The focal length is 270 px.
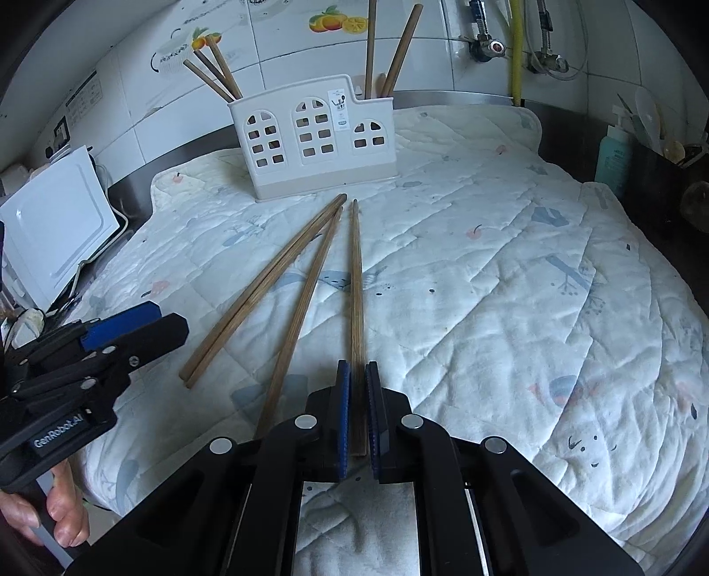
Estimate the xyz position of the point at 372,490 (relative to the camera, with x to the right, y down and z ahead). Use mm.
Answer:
(7, 73, 87)

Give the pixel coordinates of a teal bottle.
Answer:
(613,160)

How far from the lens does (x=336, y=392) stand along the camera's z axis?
0.311 feet

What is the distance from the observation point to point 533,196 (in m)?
0.24

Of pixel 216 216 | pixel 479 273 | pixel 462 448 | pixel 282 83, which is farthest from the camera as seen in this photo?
pixel 282 83

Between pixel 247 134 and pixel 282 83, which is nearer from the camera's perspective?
pixel 247 134

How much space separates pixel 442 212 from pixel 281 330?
0.580 ft

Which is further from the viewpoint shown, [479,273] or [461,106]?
[461,106]

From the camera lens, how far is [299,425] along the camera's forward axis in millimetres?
77

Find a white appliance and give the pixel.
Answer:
(53, 221)

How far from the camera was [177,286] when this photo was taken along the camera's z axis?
21.5 centimetres

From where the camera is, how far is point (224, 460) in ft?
0.20

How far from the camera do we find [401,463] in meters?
0.07

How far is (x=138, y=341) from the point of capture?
10.0cm

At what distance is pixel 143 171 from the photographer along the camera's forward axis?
43.2 centimetres

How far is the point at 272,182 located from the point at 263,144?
2.06 inches

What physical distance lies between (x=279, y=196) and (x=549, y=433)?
0.35 metres

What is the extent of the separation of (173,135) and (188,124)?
0.154 ft

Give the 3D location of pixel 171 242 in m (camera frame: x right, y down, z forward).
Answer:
(-0.239, -0.078, 0.296)

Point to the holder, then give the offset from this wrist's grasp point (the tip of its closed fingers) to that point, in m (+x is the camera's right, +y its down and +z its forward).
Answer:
(309, 137), offset (-0.052, -0.227, 0.144)
